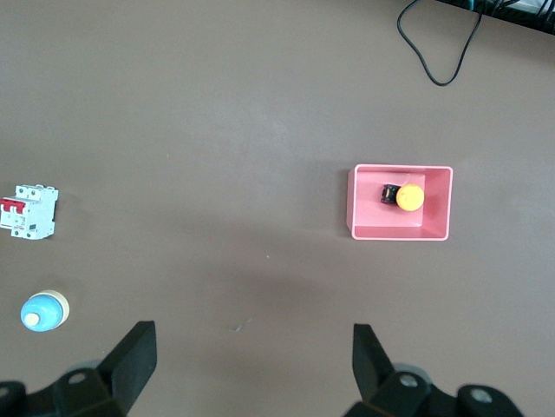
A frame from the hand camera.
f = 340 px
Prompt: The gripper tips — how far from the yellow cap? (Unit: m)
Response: 0.370

